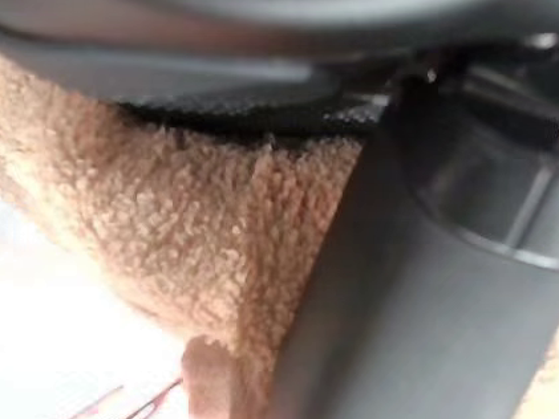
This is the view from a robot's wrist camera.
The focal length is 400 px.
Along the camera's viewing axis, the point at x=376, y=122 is 6.9 cm out.
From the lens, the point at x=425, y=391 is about 6.1 cm away.
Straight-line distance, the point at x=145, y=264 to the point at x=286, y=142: 3.8 cm.
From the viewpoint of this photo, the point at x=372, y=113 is 7.1 cm away.
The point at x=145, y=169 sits 8.0 cm from the camera.
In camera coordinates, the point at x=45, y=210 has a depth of 8.3 cm.
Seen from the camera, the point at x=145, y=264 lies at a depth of 8.4 cm.
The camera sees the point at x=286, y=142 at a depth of 8.1 cm.
